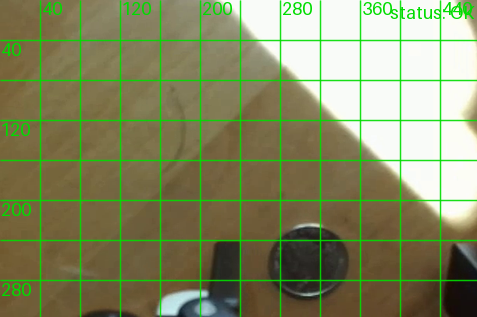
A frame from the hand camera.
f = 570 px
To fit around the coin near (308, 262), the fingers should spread 24 millimeters.
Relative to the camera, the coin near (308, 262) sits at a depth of 176 millimeters.
